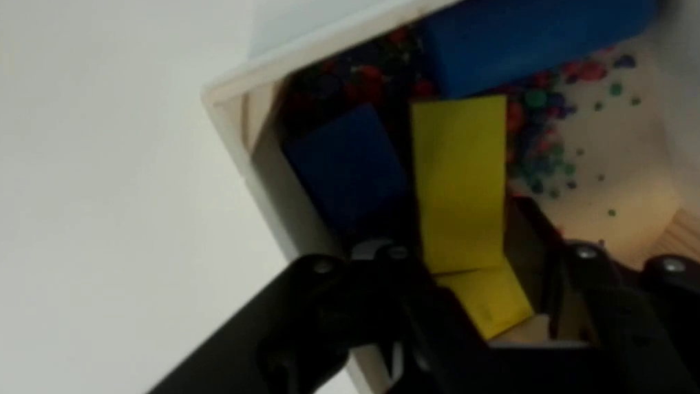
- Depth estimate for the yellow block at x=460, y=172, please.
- about 155 mm
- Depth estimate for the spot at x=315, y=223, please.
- about 158 mm
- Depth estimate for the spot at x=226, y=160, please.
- about 178 mm
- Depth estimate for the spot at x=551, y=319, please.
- about 133 mm
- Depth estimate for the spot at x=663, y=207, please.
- about 182 mm
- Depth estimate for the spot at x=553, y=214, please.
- about 184 mm
